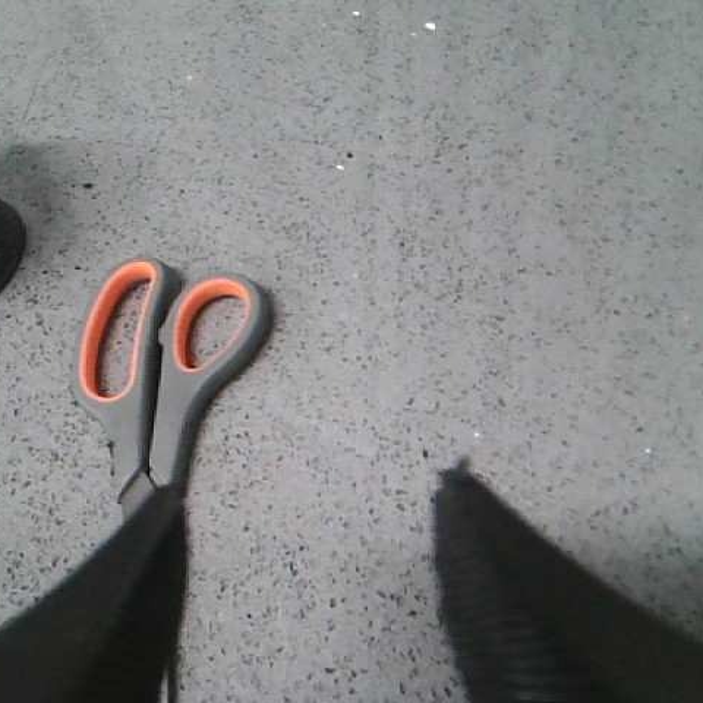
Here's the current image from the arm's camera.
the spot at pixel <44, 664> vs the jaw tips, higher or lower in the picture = Lower.
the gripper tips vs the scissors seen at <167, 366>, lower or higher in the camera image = Lower.
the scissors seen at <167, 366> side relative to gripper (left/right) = Left.
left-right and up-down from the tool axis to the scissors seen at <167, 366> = Left: 2.2 in, down: 1.5 in.
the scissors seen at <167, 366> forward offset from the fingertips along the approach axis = 6.2 in.
